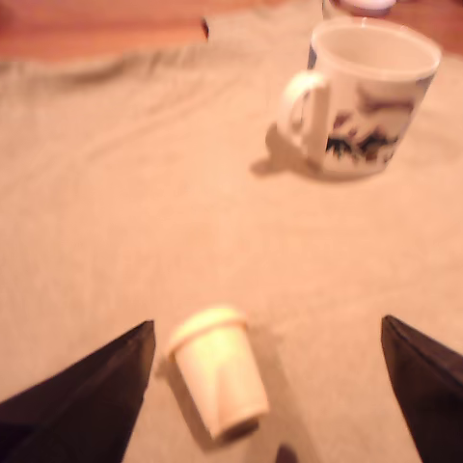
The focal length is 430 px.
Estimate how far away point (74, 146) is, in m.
0.298
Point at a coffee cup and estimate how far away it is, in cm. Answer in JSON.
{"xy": [367, 96], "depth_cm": 25.9}
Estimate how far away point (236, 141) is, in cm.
32.2
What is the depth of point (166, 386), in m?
0.181
